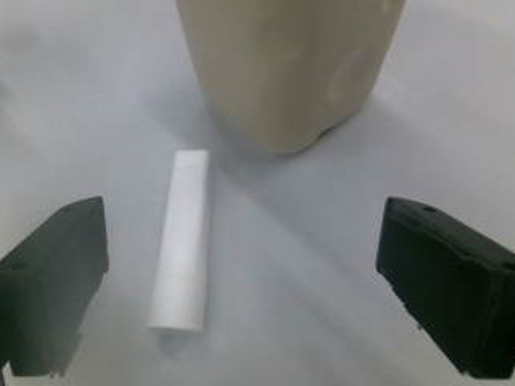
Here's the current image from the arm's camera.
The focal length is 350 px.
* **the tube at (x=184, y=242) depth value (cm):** 15.7
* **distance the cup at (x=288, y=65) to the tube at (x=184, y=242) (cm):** 8.5
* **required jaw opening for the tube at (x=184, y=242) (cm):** 2.1
